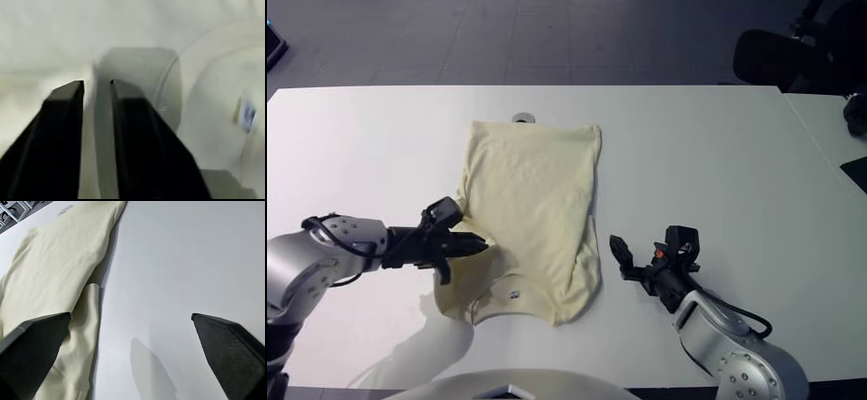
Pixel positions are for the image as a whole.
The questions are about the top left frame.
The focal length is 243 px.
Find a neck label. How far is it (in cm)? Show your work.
Location: (245, 115)
Opposite edges: (244, 130), (248, 99)
Span in the image = √((248 - 244)² + (130 - 99)²) = 31 px
Real span ≈ 1.8 cm
Depth = focal length · real span / span in the image = 243 · 1.8 / 31 = 14.1 cm
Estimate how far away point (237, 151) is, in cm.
13.0
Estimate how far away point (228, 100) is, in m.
0.137
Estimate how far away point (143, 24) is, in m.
0.150
